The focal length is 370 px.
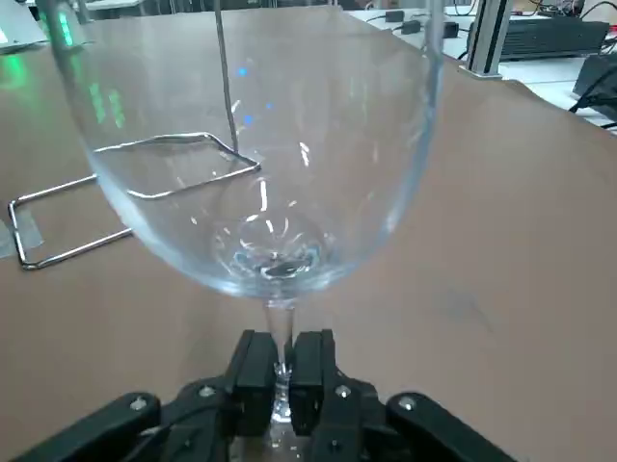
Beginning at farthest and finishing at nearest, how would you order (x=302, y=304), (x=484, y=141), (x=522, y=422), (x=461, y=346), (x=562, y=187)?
(x=484, y=141)
(x=562, y=187)
(x=302, y=304)
(x=461, y=346)
(x=522, y=422)

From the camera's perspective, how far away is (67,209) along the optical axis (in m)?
0.324

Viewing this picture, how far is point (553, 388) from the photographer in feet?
0.601

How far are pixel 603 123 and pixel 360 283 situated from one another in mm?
458

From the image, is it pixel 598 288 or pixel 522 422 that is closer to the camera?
pixel 522 422

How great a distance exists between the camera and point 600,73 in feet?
1.692

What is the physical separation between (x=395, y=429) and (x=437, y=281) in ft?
0.537

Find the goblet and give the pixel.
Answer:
[260, 145]

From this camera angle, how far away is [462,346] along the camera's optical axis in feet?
0.670

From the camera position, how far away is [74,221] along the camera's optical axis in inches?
12.11

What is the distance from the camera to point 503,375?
189 mm

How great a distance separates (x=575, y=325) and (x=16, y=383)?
1.004 feet

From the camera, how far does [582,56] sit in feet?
2.591

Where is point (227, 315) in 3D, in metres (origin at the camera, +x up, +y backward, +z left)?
(-0.049, -0.225, 0.051)

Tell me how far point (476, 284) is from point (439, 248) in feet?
0.131

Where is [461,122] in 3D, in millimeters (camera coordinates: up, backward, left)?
(143, -471, -190)

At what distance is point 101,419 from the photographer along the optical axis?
88mm

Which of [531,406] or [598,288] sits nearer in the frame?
[531,406]
